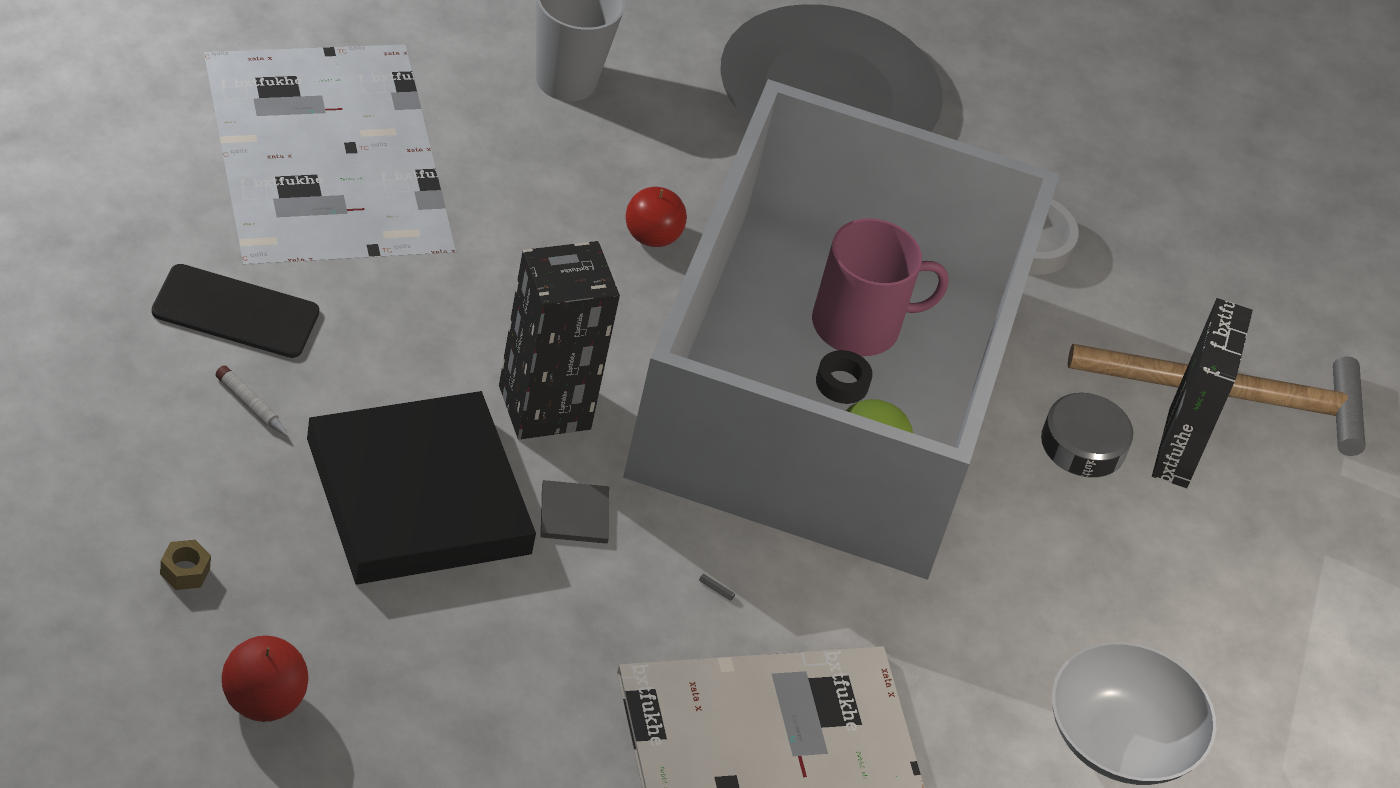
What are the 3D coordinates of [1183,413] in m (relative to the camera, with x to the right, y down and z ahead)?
(0.458, 0.018, 2.950)

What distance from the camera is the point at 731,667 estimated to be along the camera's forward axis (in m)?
2.773

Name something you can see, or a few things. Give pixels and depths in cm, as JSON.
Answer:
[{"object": "can", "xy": [1087, 435], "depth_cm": 299.8}]

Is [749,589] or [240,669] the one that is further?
[749,589]

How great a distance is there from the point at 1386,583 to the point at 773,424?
0.638m

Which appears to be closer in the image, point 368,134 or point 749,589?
point 749,589

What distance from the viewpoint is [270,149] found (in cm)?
311.7

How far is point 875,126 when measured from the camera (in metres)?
3.039

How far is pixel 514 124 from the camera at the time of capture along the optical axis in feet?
10.492

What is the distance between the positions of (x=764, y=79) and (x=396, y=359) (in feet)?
1.885

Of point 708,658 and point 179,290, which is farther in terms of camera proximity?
point 179,290

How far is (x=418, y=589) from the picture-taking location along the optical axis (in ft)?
9.152

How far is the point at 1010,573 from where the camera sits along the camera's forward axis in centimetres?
291.5

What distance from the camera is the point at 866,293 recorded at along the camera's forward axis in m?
2.994

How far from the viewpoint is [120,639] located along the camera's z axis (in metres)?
2.701

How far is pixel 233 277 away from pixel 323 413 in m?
0.187

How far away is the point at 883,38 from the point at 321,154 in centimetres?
64.0

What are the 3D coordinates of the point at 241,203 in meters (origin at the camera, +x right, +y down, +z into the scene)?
(-0.451, -0.187, 3.062)
